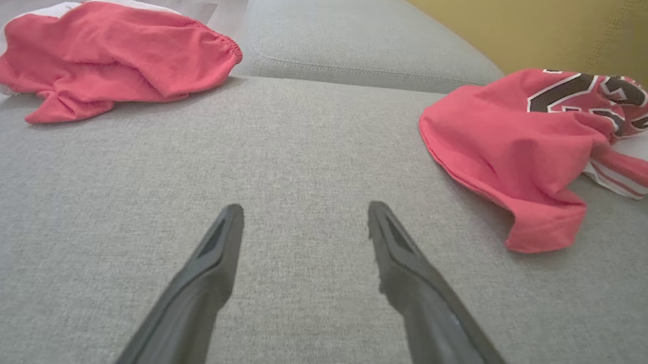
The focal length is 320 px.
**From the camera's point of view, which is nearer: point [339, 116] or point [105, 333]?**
point [105, 333]

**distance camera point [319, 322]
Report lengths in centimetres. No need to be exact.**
16

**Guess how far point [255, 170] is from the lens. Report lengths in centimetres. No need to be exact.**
23

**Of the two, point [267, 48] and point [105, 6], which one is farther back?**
point [267, 48]

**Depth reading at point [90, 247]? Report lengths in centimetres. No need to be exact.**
16

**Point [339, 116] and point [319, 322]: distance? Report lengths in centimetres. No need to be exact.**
21

